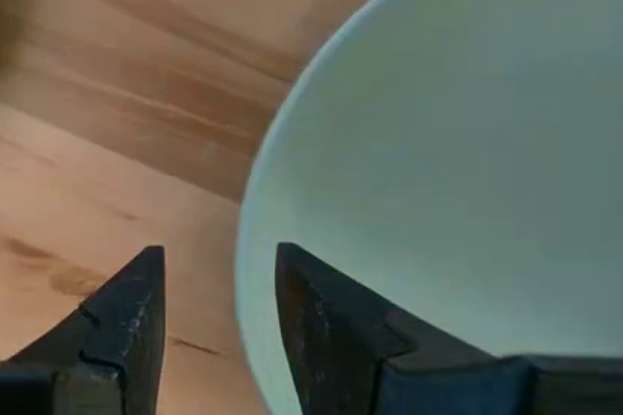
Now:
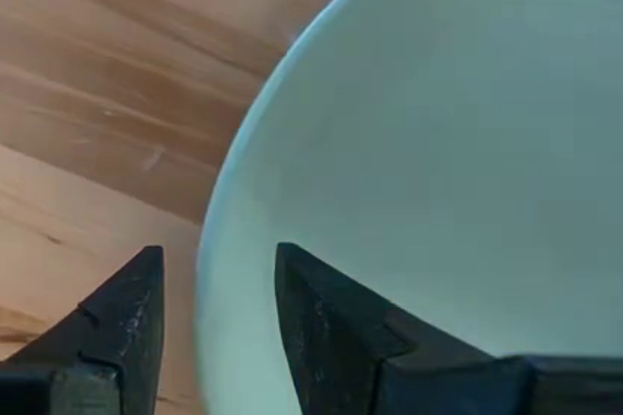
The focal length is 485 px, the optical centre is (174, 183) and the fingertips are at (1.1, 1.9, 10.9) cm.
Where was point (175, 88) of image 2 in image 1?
[222, 95]
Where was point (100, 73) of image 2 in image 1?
[165, 85]
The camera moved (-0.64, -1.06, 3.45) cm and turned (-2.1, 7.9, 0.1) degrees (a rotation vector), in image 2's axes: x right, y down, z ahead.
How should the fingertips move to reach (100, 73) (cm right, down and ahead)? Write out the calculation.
Same point in image 1: (165, 85)
Lens distortion: small
Corrected for the turn = (165, 85) rotated by (2.1, -7.9, -0.1) degrees = (97, 65)
Parallax in y = 65 - 73 = -8 px, too small to triangulate
Depth: about 13.1 cm
Right of the camera = (x - centre x) * depth / focal length = (100 - 174) * 13.1 / 485 = -2.0 cm
Down from the camera = (y - centre y) * depth / focal length = (73 - 183) * 13.1 / 485 = -3.0 cm
From the fingertips = (right, down, depth) - fingertips = (-2.0, -3.0, 13.1) - (1.1, 1.9, 10.9) = (-3.1, -4.9, 2.2) cm
Is that point where the fingertips would close? no
